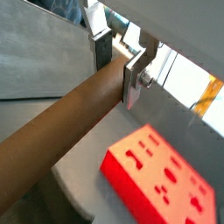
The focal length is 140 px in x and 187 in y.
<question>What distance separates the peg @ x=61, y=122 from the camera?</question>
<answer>4.2 in</answer>
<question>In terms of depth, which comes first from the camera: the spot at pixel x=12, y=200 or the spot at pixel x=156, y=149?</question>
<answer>The spot at pixel x=12, y=200</answer>
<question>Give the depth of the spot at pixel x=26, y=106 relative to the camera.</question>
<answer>13.2 in</answer>
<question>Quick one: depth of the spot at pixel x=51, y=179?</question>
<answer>7.5 in</answer>
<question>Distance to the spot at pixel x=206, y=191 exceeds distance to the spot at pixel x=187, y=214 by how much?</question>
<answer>3.6 in</answer>
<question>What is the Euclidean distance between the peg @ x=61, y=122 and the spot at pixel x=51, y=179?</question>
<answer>4.6 in</answer>
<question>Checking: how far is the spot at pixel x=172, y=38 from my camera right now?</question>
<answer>2.6 in</answer>
